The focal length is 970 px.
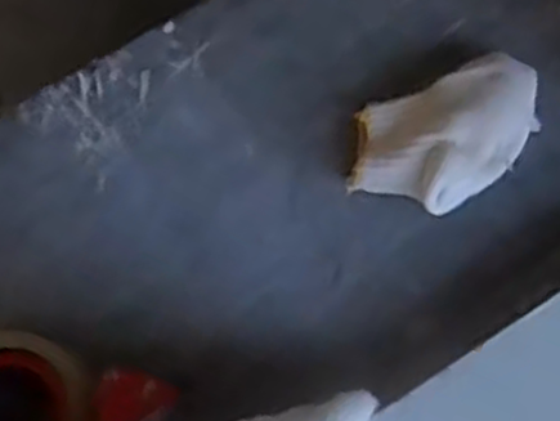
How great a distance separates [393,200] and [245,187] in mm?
90

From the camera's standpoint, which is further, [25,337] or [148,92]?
[148,92]

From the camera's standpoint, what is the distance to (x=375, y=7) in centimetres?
61.7

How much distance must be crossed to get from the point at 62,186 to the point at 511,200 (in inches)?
10.84

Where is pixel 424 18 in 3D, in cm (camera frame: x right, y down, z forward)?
(9.2, -12.3, 61.3)

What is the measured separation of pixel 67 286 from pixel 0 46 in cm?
40.1

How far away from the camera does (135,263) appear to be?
59.2 centimetres

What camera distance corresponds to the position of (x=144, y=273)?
591 millimetres

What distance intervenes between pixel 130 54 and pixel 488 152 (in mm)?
235

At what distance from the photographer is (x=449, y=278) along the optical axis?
0.57 meters

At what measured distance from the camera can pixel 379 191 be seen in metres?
0.57

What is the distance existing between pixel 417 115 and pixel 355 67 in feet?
0.20

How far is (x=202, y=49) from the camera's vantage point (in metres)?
0.62

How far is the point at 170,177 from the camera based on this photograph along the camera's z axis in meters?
0.60

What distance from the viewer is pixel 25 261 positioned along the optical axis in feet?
1.95

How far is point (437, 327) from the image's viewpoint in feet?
1.86

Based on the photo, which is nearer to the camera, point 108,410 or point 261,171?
point 108,410

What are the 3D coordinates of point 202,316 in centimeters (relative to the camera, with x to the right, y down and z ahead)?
(-4.6, 6.3, 58.4)

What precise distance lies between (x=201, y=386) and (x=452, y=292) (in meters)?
0.16

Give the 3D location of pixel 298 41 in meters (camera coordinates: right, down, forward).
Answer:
(0.011, -0.107, 0.611)

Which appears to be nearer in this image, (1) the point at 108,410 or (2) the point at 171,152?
(1) the point at 108,410
